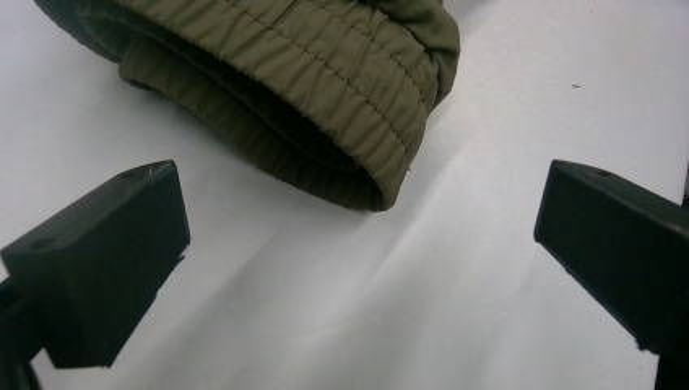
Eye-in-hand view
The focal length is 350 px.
The real-world distance between pixel <449, 329> and pixel <296, 353> is approximately 5.2 centimetres.
The z-distance from the camera to pixel <160, 85> is 11.8 centimetres.
Pixel <254, 285> and pixel <104, 99> sit about 9.6 centimetres from each other.
Between pixel <104, 99> and pixel <254, 285>, the nearer to the camera turns out to be pixel <254, 285>.
The range from the camera to pixel <33, 205> is 11.3 centimetres.
The z-distance from the camera to pixel <228, 324> is 10.8 centimetres.
In camera coordinates, pixel <296, 353> has a depth of 10.8 centimetres.
